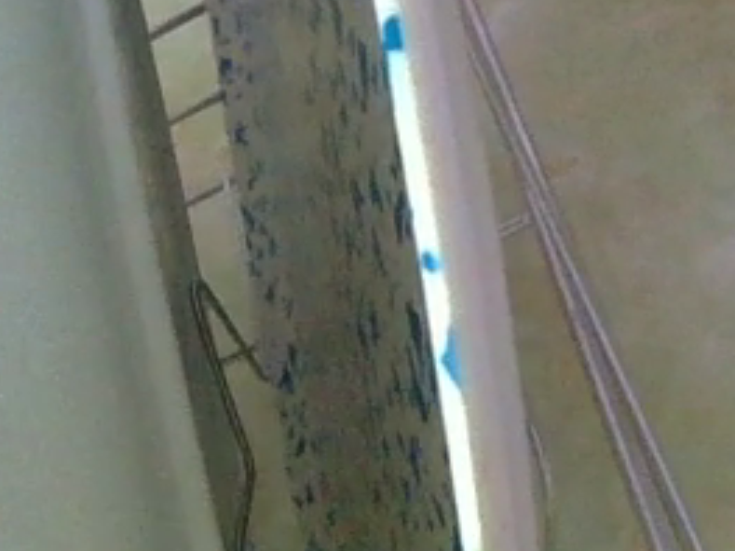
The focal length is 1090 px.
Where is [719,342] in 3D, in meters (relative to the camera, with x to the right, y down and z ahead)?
(0.094, 0.018, 0.282)

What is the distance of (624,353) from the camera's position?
11.52 inches

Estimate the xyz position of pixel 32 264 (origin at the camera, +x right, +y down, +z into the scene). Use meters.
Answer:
(-0.025, -0.001, 0.087)

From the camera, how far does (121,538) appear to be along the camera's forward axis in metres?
0.090

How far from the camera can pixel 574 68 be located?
0.339 m

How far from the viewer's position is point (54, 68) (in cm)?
9.4

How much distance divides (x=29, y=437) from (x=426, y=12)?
4.3 cm

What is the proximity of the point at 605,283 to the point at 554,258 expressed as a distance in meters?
0.016

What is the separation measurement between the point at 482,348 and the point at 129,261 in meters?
0.042

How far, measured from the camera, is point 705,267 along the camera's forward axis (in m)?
0.292

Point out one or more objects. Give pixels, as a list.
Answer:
- speckled plate [314, 158]

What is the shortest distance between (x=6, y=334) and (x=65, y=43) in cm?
2.7

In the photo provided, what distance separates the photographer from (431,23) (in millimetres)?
68

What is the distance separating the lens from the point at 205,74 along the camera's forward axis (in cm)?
41.3

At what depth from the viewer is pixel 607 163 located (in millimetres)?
319
